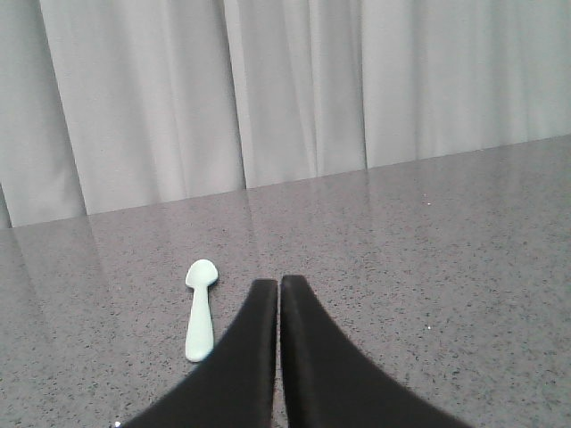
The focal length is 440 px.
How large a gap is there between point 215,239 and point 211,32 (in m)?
0.36

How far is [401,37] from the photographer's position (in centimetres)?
76.4

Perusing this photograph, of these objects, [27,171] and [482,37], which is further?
[482,37]

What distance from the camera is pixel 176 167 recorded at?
30.37 inches

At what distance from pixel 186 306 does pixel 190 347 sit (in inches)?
2.87

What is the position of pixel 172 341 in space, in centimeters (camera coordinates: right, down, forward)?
(-8.5, 11.9, 36.3)

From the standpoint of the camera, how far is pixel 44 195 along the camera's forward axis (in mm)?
740

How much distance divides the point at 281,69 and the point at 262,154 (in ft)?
0.49

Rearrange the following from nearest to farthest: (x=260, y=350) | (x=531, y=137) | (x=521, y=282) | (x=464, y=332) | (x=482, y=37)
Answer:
(x=260, y=350)
(x=464, y=332)
(x=521, y=282)
(x=482, y=37)
(x=531, y=137)

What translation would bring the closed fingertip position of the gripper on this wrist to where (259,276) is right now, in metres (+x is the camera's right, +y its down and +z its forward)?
(-0.018, 0.053, 0.335)

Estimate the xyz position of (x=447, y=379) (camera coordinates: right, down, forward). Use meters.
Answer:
(0.109, 0.117, 0.285)

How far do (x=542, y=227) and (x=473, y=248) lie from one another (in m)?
0.09

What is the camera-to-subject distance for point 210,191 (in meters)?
0.79

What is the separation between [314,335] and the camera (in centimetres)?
8.7

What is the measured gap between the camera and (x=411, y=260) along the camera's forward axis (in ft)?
1.47

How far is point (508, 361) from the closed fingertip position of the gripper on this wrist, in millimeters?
244

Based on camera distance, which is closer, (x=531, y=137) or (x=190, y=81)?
(x=190, y=81)

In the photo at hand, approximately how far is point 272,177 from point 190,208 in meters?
0.17

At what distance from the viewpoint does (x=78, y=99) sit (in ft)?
2.32

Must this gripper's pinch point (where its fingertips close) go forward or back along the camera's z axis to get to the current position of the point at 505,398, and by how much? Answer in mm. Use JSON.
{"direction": "forward", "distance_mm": 145}

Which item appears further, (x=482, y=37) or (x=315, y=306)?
(x=482, y=37)

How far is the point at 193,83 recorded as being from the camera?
733 mm

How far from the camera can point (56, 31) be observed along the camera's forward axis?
2.214ft

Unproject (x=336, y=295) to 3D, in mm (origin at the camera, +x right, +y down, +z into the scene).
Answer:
(54, 90, 400)

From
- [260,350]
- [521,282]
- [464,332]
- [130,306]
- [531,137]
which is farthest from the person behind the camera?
[531,137]

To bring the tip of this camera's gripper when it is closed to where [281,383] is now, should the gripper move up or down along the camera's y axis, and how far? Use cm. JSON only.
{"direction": "down", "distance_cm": 9.5}

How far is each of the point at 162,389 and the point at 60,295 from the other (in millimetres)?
224
